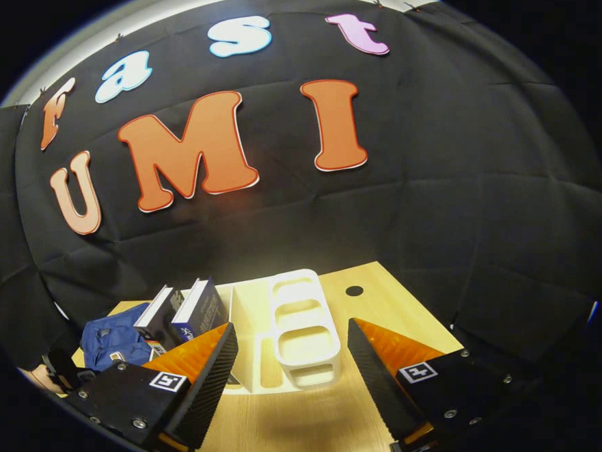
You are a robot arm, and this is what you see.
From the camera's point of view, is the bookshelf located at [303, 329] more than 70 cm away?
No
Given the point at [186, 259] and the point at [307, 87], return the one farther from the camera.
The point at [186, 259]
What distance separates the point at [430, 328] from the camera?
About 41.0 cm
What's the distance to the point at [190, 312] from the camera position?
About 28.8 cm
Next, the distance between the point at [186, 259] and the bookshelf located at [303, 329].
About 48.8 cm
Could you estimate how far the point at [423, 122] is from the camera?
About 65.0 cm
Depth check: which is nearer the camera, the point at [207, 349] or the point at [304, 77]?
The point at [207, 349]
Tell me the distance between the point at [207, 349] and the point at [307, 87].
About 70.9 cm
